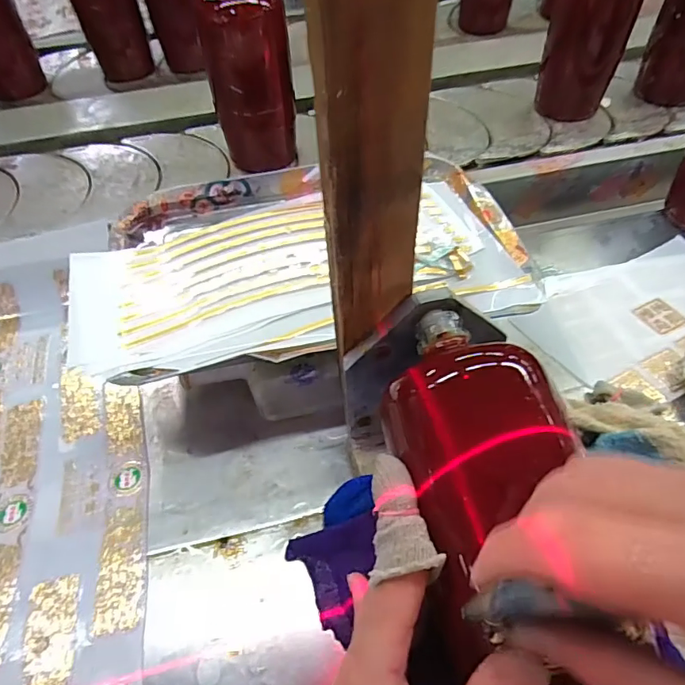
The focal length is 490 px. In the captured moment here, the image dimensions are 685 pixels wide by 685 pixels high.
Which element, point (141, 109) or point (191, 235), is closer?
point (191, 235)

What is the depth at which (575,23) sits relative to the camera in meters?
0.519

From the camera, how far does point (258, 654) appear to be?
0.261m

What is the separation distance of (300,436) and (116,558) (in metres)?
0.138

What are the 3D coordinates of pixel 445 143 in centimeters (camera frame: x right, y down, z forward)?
(11.7, -22.6, 55.3)

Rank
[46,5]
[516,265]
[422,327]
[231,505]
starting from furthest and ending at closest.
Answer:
[46,5] → [516,265] → [231,505] → [422,327]

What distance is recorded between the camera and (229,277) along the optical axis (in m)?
0.371

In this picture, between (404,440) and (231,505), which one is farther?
(231,505)

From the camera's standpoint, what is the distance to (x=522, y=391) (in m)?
0.218

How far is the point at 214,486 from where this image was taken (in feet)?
1.079

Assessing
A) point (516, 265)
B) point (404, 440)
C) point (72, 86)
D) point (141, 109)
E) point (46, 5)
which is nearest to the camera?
point (404, 440)

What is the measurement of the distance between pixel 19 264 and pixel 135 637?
355 millimetres

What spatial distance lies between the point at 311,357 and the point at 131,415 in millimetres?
151

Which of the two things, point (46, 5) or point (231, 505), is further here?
point (46, 5)

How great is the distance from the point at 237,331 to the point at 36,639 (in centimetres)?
21.0

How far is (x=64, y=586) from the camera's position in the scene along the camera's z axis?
0.289 meters

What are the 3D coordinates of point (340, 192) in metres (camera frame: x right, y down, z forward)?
(-0.001, -0.062, 0.201)

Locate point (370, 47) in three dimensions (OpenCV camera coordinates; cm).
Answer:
(0.9, -9.8, 16.2)

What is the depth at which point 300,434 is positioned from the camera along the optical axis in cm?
35.5

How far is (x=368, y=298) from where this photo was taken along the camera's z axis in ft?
0.822

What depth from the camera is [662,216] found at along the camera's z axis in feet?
1.653

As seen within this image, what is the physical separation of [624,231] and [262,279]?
0.375 m

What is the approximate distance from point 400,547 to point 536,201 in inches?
17.29
